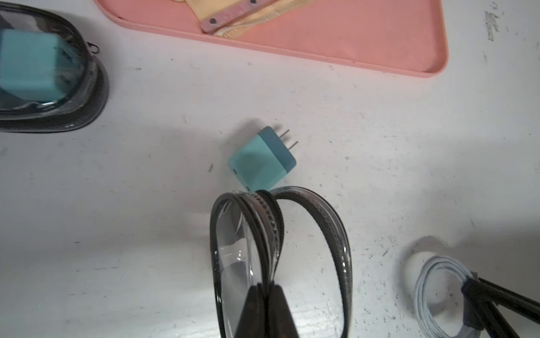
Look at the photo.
Of the pink tray near column 375, row 36 and the surface at column 185, row 271, the shallower in depth is the surface at column 185, row 271.
Of the teal plug adapter near column 262, row 164 and the surface at column 314, row 39, the shallower in depth is the teal plug adapter near column 262, row 164.
Of the surface at column 516, row 4 and the surface at column 118, row 79, the shallower in depth is the surface at column 118, row 79.
